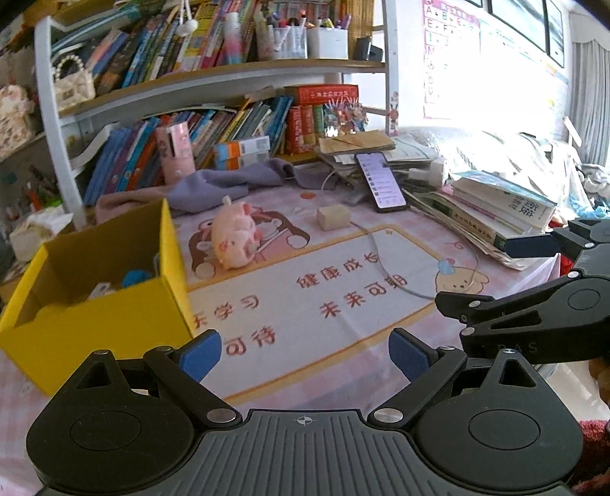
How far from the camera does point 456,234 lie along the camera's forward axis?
1.565 feet

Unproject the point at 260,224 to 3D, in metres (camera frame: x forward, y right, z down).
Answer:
(0.535, -0.087, -0.076)

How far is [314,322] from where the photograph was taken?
330 millimetres

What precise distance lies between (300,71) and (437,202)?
1.827 ft

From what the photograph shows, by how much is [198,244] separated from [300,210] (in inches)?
8.47

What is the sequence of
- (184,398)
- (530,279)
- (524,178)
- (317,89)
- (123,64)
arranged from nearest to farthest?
(184,398), (530,279), (123,64), (317,89), (524,178)

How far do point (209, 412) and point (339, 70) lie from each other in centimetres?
93.6

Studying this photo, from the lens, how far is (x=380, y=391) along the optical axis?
255 mm

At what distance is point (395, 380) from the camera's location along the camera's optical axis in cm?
26.3

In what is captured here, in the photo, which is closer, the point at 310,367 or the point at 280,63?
the point at 310,367

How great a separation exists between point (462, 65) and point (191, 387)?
5.499ft

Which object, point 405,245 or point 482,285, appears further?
point 405,245

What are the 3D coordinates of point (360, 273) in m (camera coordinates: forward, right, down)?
(0.399, 0.076, 0.014)

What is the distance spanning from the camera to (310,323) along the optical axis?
0.330 metres

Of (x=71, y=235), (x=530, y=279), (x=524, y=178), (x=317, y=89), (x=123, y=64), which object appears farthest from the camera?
(x=524, y=178)

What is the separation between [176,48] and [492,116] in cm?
168.8

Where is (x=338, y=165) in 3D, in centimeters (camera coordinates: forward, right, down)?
(62.0, 7.2, -22.5)

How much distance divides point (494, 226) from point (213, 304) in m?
0.477

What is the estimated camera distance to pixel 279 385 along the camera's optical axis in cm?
26.4

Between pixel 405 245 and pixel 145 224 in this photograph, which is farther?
pixel 405 245

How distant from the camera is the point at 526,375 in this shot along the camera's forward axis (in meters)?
0.065

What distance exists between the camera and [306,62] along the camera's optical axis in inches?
23.28

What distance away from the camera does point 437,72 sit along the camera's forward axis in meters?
1.028
